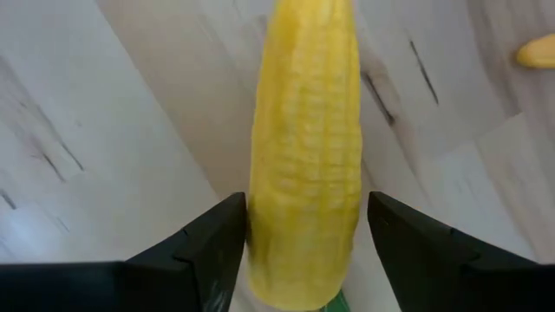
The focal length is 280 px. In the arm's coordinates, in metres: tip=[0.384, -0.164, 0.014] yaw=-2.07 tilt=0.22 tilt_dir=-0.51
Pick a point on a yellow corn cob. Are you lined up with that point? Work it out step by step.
Yellow corn cob: pixel (303, 156)
Spot straight below the gripper: (308, 206)
Gap right in the image: about -0.004 m
Gap up in the image: about 0.022 m
Image right, in the arm's axes = (cos(yaw), sin(yaw)) = (cos(-2.07), sin(-2.07)) = (-0.479, -0.878)
Image up, in the arm's axes = (-sin(yaw), cos(yaw)) = (0.878, -0.479)
Move = gap right * image right + gap up * image up = -0.004 * (-0.479, -0.878) + 0.022 * (0.878, -0.479) = (0.021, -0.007) m
New position = tip + move = (0.384, -0.164) + (0.021, -0.007) = (0.405, -0.171) m
Length of the move = sqrt(0.021^2 + (-0.007)^2) = 0.022 m
Lined up (within 0.02 m)? 0.022 >= 0.02, so no
